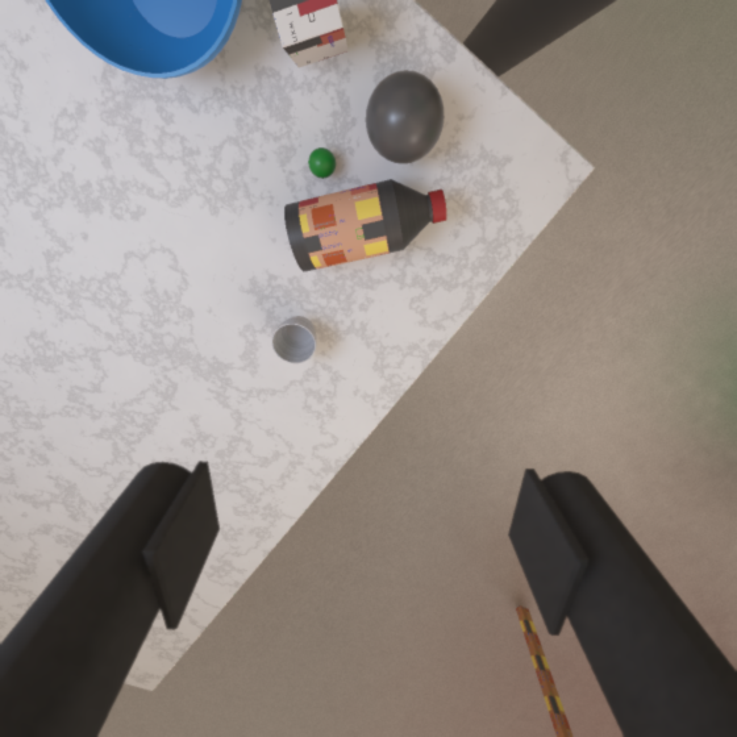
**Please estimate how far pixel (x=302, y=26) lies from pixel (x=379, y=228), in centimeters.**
15.5

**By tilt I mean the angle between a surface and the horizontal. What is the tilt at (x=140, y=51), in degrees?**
56

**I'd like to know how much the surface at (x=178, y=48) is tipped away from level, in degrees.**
46

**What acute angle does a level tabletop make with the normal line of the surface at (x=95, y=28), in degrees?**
25

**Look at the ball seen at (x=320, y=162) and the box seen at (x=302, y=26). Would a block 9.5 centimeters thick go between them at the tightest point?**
no

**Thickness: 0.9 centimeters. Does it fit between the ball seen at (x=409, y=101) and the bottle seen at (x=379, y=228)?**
yes

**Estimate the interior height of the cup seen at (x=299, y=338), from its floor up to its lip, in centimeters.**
4.3

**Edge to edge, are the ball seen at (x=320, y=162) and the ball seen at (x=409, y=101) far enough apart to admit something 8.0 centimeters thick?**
no

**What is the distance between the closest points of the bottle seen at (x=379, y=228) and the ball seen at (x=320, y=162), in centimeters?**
1.7

